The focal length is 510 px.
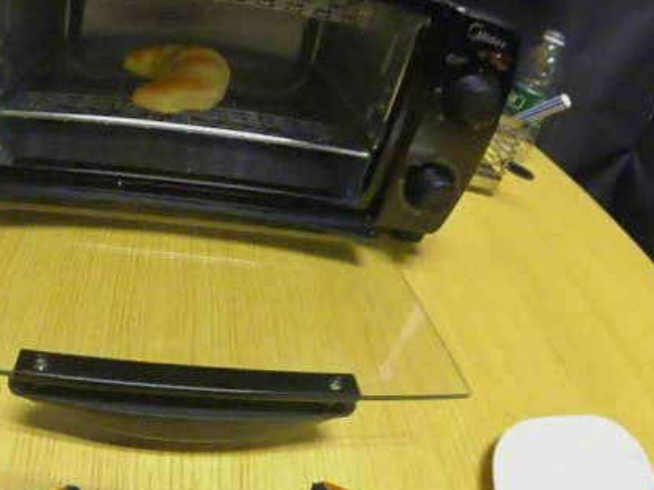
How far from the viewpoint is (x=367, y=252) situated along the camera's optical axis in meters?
0.335

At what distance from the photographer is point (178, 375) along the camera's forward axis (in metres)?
0.173

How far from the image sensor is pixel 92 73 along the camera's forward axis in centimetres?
30.3

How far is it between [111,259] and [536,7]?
31.76 inches

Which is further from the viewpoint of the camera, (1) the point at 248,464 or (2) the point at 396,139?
(2) the point at 396,139

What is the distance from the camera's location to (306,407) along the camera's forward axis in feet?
0.623

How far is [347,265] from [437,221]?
0.074 metres

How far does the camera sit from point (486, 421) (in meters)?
0.239

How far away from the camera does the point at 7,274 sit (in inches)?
8.83

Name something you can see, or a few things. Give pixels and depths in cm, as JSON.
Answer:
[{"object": "black electric oven", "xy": [213, 85], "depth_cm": 31.2}]

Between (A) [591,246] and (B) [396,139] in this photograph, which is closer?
(B) [396,139]

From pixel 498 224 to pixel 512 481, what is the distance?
28.0 centimetres

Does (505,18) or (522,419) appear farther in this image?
(505,18)

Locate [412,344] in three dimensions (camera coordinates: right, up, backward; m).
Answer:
(0.049, -0.061, -0.272)

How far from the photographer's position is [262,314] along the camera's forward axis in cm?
25.8

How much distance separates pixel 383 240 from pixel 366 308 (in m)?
0.082

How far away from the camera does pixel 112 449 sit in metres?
0.167

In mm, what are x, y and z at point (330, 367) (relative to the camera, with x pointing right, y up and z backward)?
(3, -68, -240)
